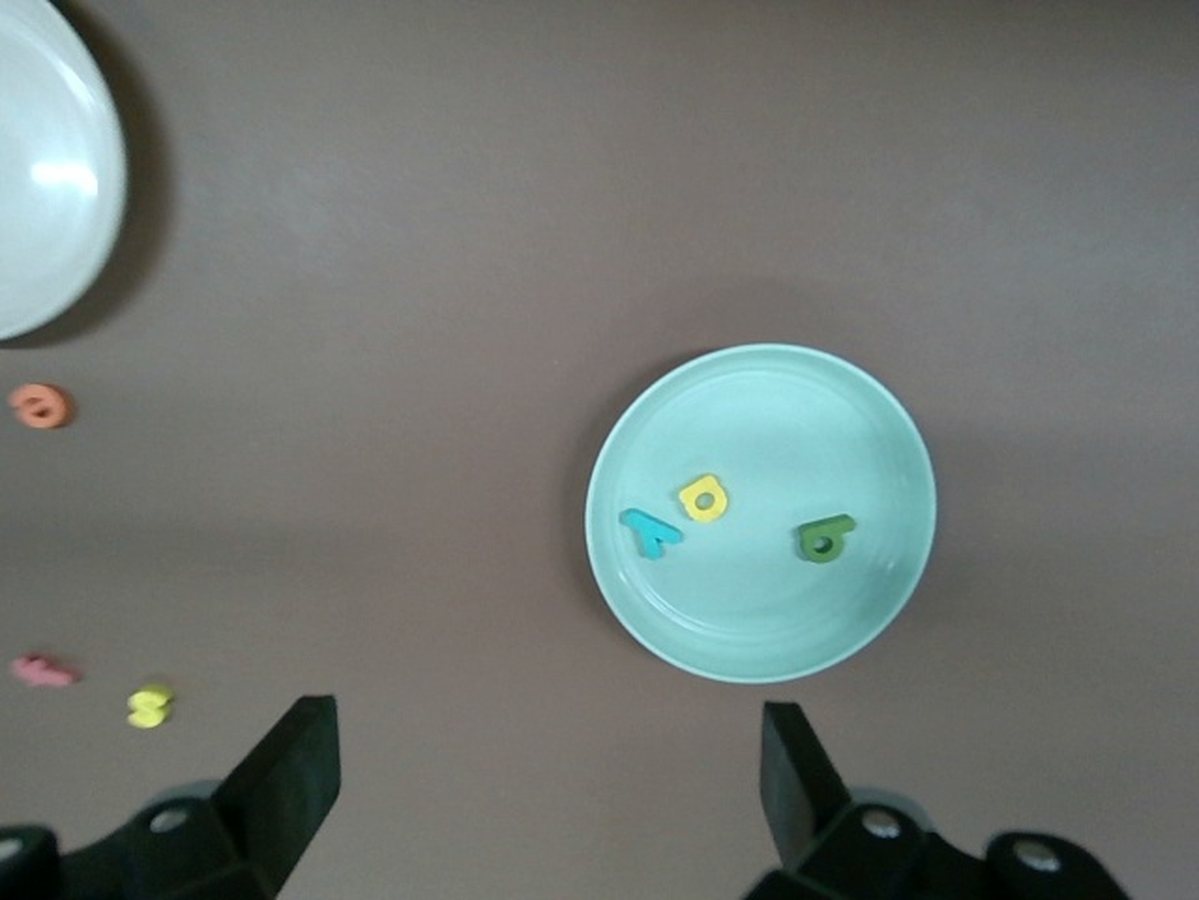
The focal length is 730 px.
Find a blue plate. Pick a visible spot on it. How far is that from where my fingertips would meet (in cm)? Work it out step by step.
Where the fingertips would meet: pixel (556, 717), depth ~ 16.4 cm
Blue plate: pixel (759, 572), depth ~ 43.7 cm
Forward = object depth - fingertip depth = 43.7 - 16.4 = 27.3 cm
Right of the fingertips ~ 10.4 cm
Down from the fingertips ~ 1.2 cm
Straight-line distance = sqrt(forward**2 + right**2 + down**2) = sqrt(27.3**2 + 10.4**2 + 1.2**2) = 29.2 cm
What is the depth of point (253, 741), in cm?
46.2
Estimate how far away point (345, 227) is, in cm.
40.1
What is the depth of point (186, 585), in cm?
44.1
